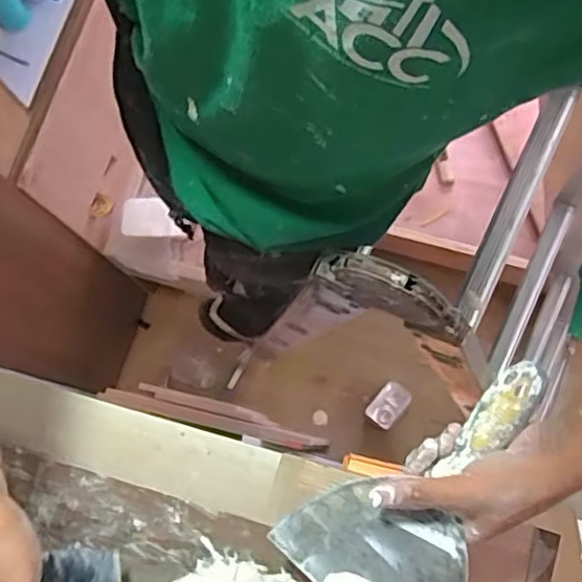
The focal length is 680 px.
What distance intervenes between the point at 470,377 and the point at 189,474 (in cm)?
32.8

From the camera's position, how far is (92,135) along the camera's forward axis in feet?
6.807

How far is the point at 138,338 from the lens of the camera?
265.9 centimetres

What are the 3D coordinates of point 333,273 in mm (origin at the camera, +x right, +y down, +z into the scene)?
(37, -14, 581)

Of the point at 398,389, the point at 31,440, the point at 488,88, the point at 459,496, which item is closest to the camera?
the point at 488,88

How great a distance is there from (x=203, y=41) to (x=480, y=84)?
157 millimetres

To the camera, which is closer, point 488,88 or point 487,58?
point 487,58

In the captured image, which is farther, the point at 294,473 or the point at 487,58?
the point at 294,473

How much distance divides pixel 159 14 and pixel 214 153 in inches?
6.86

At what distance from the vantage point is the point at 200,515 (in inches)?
21.81

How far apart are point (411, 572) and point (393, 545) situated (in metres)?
0.021

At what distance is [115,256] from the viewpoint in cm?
229.0

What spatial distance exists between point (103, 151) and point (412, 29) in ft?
6.404

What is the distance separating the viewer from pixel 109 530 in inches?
22.00

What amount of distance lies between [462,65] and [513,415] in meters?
0.258

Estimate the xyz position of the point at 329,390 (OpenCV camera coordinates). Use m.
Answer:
(0.145, 0.371, 2.497)

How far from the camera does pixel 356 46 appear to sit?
298 millimetres

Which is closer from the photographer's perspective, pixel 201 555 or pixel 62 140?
pixel 201 555

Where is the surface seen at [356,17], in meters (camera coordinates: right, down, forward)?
(0.027, -0.111, 0.281)

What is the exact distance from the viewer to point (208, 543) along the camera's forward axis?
54.7 centimetres

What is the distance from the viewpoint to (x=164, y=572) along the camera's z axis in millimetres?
547

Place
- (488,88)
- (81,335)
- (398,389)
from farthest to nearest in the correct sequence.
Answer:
(81,335), (398,389), (488,88)

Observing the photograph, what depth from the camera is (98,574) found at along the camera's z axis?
0.494 m
